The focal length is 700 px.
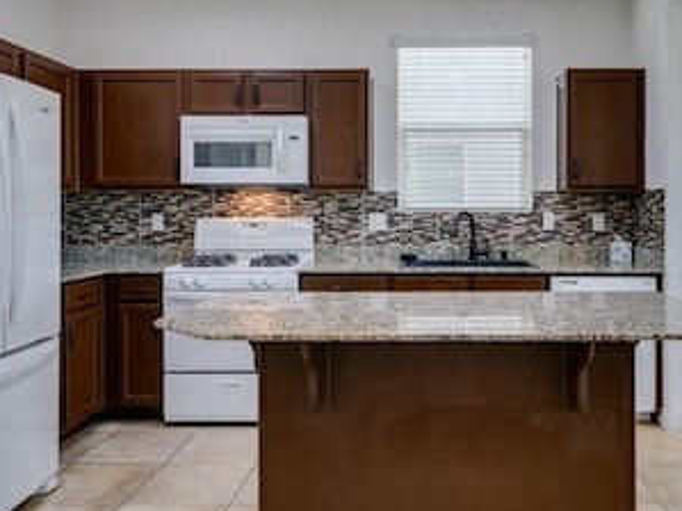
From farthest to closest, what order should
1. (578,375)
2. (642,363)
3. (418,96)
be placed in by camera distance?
(418,96)
(642,363)
(578,375)

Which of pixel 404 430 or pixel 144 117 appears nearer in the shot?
pixel 404 430

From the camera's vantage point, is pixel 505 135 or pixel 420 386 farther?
pixel 505 135

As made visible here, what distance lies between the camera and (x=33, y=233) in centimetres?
310

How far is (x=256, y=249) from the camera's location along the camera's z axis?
15.5ft

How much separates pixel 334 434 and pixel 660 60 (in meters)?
2.95

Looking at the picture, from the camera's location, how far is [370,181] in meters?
4.78

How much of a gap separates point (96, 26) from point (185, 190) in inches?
50.6

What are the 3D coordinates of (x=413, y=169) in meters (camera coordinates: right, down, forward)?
(0.51, -0.59, 4.77)

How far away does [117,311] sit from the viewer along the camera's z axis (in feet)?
14.4

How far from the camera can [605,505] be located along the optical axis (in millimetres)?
2355

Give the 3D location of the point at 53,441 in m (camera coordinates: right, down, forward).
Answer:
(-1.28, 0.83, 3.41)

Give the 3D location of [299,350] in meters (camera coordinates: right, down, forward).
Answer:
(-0.13, 0.31, 2.40)

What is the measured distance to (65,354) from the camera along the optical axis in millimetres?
3998

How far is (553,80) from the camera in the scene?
4.57 metres

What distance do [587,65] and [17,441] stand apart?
12.7 ft

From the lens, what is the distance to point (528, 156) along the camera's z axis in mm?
4659

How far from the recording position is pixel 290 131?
4436mm

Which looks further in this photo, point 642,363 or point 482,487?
point 642,363

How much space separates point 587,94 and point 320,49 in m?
1.80

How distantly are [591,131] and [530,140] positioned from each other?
492 mm

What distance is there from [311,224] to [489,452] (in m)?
2.60

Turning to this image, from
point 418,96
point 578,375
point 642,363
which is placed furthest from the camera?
point 418,96
